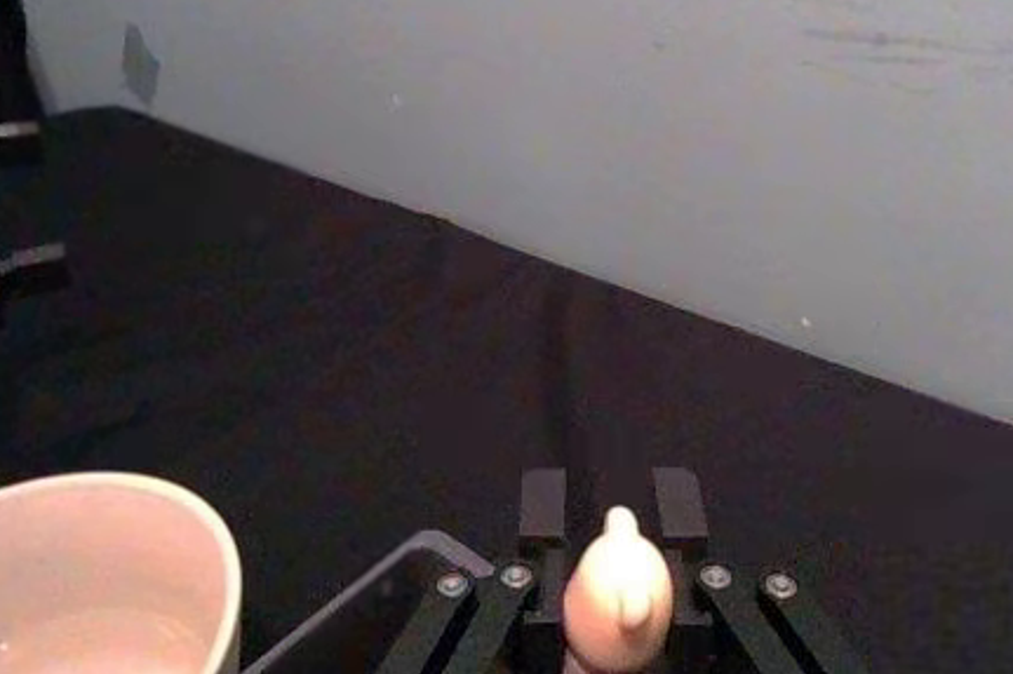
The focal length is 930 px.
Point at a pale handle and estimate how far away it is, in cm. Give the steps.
Position in the image: (619, 592)
Endpoints: (565, 591), (673, 591)
Apparent size = 673 − 565 = 108 px
Actual size ≈ 1.6 cm
Distance from the camera = focal length × actual size ÷ apparent size = 930 × 1.6 ÷ 108 = 13.8 cm
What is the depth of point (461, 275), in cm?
53.5
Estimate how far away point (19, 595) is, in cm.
29.3
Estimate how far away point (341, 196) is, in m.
0.644
